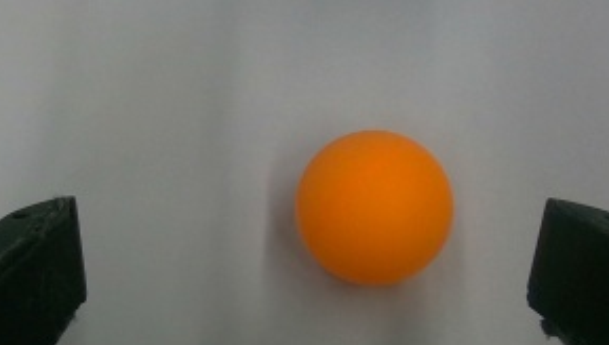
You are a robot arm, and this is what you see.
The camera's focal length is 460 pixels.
Distance of the surface at 407,70 relative to the surface at 285,226? Answer in centimeters.
6.6

8.6 cm: is the surface at 407,70 farther than that from the camera?
Yes.

What distance is there between the surface at 378,137 and the surface at 393,15? Answer in centimeters.
6.7

Which sits further from the lens, the surface at 367,106 or the surface at 378,137?
surface at 367,106

Depth of the surface at 22,68 from the viewer? Answer in centimeters.
16.0

If I drew a straight line from the surface at 367,106 to the surface at 22,68, how long would it be? Answer in centimeters.
12.5

distance from camera to the surface at 207,41? Answer in centimeters.
16.1

